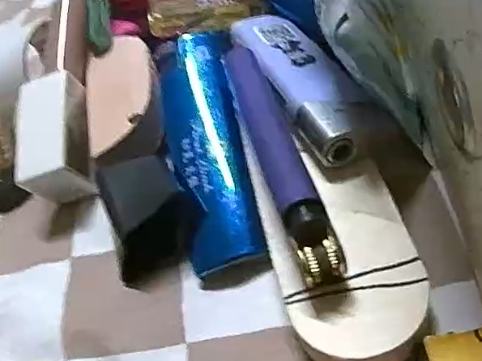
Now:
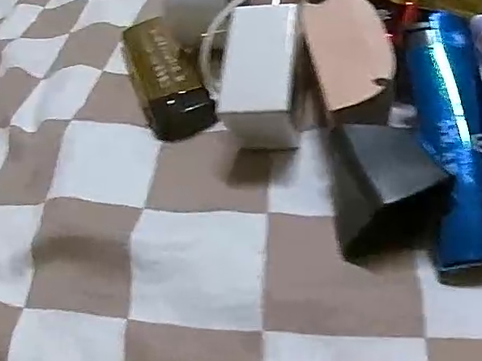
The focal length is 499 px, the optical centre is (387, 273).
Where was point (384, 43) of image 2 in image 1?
[145, 78]
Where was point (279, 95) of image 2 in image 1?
[58, 154]
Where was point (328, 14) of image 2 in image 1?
[108, 63]
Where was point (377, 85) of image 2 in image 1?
[131, 122]
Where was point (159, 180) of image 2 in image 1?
out of view
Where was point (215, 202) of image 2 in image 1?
[35, 258]
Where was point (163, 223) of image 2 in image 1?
out of view
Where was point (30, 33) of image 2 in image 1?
out of view
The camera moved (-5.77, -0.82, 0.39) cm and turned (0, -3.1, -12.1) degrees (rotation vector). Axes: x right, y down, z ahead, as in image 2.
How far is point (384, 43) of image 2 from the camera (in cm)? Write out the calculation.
In image 1: (145, 78)
Lens distortion: too large to triangulate
Depth by eye ≈ 14.6 cm
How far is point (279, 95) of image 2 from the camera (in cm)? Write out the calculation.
In image 1: (58, 154)
Lens distortion: too large to triangulate
Depth by eye ≈ 13.1 cm
